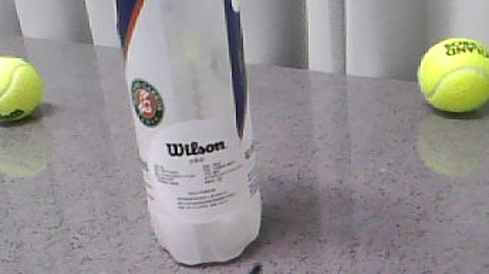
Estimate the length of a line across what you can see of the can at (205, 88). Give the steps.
Actual size ~ 7.0 cm
Edges: (129, 97), (247, 84)
Size in pixels = sqrt((247 - 129)**2 + (97 - 84)**2) = 119 px
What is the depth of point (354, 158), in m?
0.58
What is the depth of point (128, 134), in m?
0.68
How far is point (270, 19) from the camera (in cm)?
80.4
